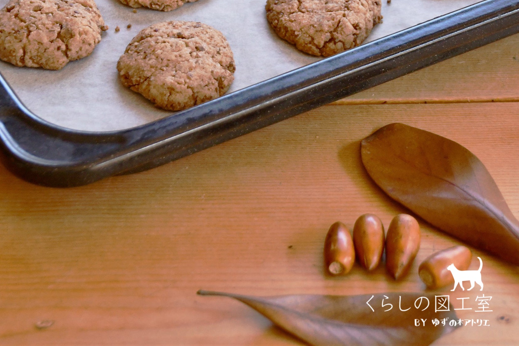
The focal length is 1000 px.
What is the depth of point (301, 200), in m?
0.355
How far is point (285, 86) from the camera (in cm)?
35.3
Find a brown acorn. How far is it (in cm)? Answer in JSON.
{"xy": [402, 244], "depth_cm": 33.2}
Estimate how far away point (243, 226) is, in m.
0.347
